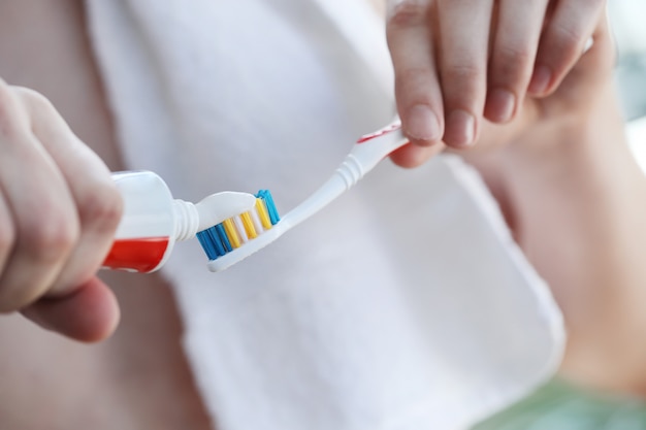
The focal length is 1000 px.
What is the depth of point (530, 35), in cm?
37.7
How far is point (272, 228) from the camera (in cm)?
35.3
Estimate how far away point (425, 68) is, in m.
0.375
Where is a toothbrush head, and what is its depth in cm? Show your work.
Location: (240, 233)
Endpoints: (208, 257), (276, 208)
Size in the image = √((276 - 208)² + (257 - 208)²) = 84 px
Physical size ≈ 2.8 cm
Depth = focal length · physical size / size in the image = 1000 · 2.8 / 84 = 33.3 cm
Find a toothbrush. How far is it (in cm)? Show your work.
Location: (309, 206)
Endpoints: (207, 264), (401, 134)
Size in the image = √((401 - 207)² + (264 - 134)²) = 234 px
Physical size ≈ 8.9 cm
Depth = focal length · physical size / size in the image = 1000 · 8.9 / 234 = 38.0 cm
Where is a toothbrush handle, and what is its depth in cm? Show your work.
Location: (348, 173)
Endpoints: (286, 226), (399, 130)
Size in the image = √((399 - 286)² + (226 - 130)²) = 148 px
Physical size ≈ 5.7 cm
Depth = focal length · physical size / size in the image = 1000 · 5.7 / 148 = 38.5 cm
